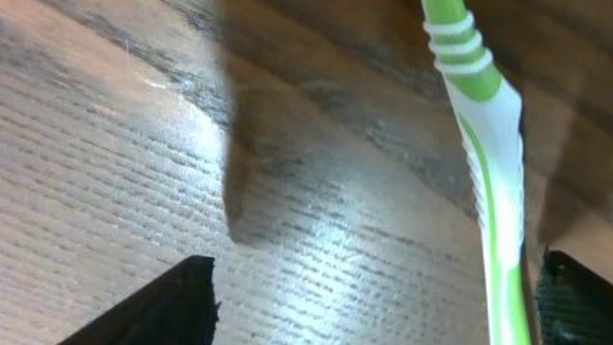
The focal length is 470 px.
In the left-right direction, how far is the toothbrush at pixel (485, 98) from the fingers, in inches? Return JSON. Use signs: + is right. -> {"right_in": 0.9}
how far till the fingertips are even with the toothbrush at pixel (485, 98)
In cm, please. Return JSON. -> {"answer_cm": 0.9}
